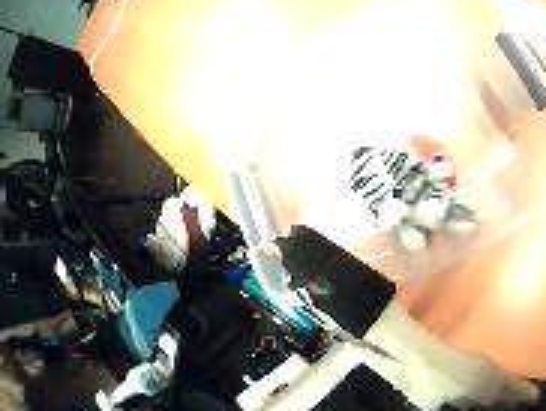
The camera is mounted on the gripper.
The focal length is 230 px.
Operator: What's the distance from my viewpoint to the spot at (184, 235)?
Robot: 1.190 m
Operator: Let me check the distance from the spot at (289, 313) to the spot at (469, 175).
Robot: 0.478 m
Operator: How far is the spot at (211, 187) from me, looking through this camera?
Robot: 0.566 m
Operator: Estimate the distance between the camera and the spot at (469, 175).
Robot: 0.302 m
